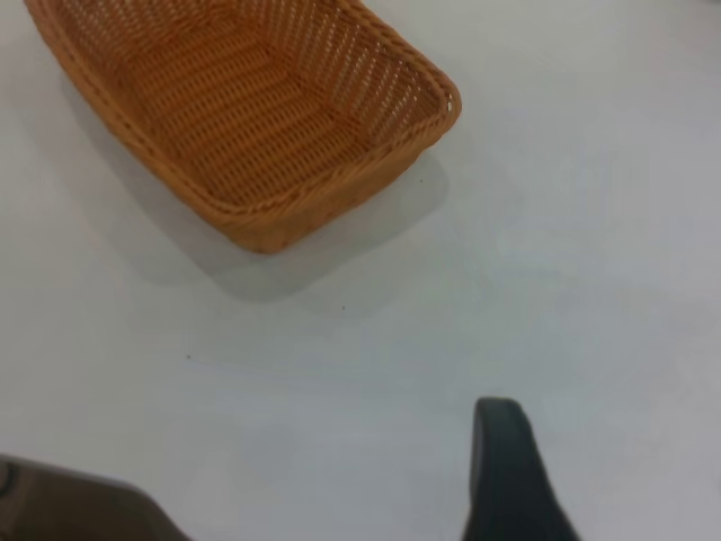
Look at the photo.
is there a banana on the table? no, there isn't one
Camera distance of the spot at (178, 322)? It's about 46.8 cm away.
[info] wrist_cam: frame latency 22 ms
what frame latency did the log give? 22 ms
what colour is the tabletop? white or pale grey
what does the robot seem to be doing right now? it seems to be moving its open gripper over a table near an empty basket, maybe to pick up or place something.
